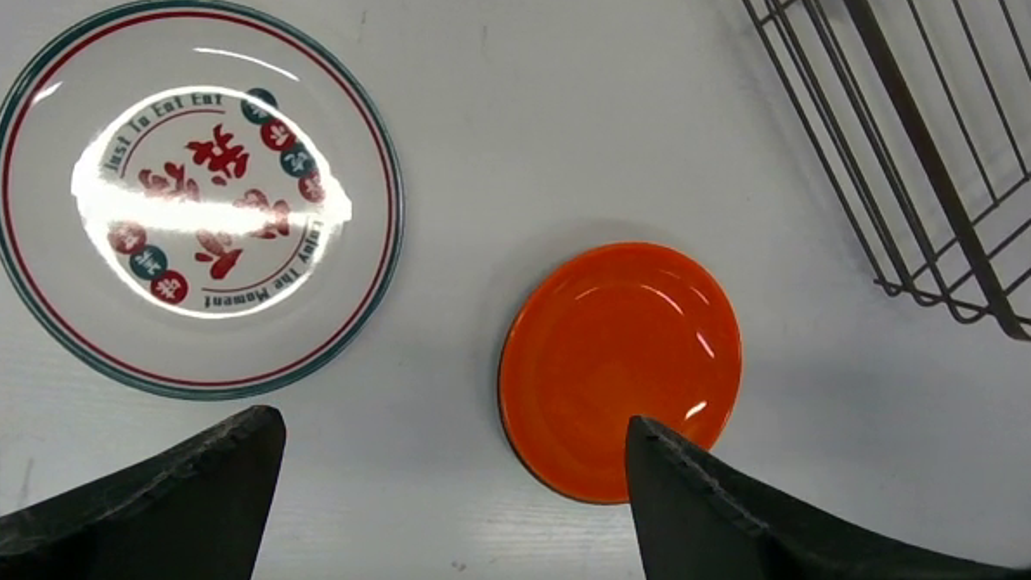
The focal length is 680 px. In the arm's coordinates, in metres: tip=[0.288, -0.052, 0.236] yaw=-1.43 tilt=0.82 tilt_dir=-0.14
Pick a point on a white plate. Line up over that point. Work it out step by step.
White plate: at (196, 193)
Going straight down, the gripper lands at: (353, 344)
Gap right in the picture ≈ -0.071 m
Gap up in the picture ≈ 0.073 m
Picture right, in the arm's axes = (cos(yaw), sin(yaw)) = (cos(-1.43), sin(-1.43)) = (0.140, -0.990)
Picture up, in the arm's axes = (-sin(yaw), cos(yaw)) = (0.990, 0.140)
Move = gap right × picture right + gap up × picture up = -0.071 × (0.140, -0.990) + 0.073 × (0.990, 0.140) = (0.062, 0.081) m
New position = tip + move = (0.288, -0.052) + (0.062, 0.081) = (0.350, 0.029) m
Distance to move = √(0.062² + 0.081²) = 0.102 m
Already lined up (within 0.02 m)? 0.102 ≥ 0.02, so no
